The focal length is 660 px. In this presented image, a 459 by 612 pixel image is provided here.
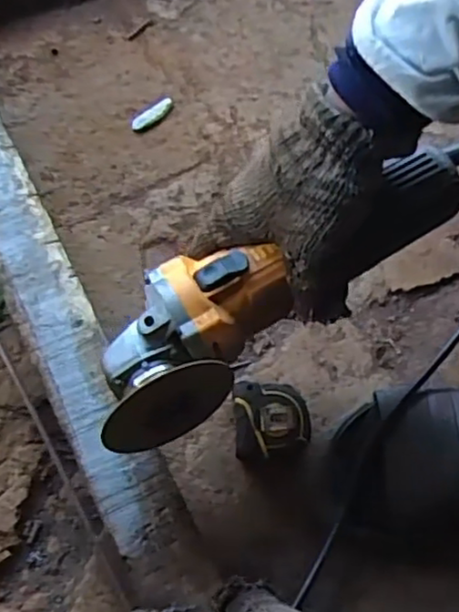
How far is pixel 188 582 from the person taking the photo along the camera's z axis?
16.30 inches

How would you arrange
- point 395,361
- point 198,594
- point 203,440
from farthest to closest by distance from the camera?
point 395,361 > point 203,440 > point 198,594

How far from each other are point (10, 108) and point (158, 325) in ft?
1.170

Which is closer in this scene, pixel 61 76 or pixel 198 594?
pixel 198 594

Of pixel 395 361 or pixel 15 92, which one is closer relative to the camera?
pixel 395 361

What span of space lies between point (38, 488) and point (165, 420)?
0.141 m

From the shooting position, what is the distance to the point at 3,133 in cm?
56.5

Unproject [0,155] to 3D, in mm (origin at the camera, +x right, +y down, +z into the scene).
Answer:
(-191, -124, 555)

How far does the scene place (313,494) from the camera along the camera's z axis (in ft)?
1.574

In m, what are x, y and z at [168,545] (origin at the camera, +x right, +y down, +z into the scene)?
(-0.040, 0.159, 0.424)

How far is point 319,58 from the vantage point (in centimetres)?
70.0

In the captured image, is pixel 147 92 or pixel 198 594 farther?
pixel 147 92

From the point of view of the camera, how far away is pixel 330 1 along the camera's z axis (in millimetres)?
743

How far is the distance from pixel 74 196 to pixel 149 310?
234 millimetres

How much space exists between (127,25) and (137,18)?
1.2 cm

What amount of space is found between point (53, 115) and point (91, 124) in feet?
0.128

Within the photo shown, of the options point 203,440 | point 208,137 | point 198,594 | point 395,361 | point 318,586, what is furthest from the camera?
point 208,137

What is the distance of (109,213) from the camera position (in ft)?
1.974

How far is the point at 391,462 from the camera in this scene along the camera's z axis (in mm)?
476

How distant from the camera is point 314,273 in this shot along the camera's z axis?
0.398 meters

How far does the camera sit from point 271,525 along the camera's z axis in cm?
47.5

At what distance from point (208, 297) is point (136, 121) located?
0.989 ft

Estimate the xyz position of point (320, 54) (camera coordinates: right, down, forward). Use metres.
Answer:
(0.092, -0.256, 0.706)
